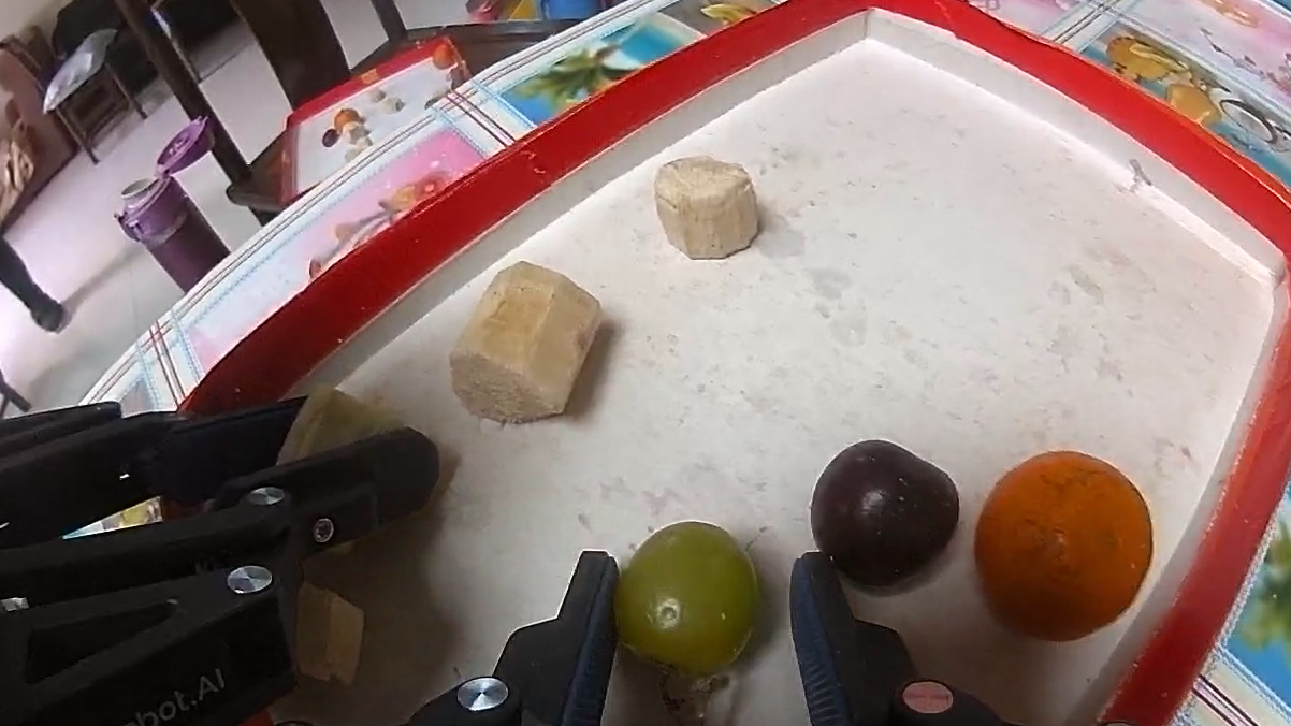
From the look of it, the orange at column 1064, row 527 is 9.8 cm from the camera.
For the green round fruit, the width is 2.4 cm.
Seen from the camera, the green round fruit lies at a depth of 10.6 cm.
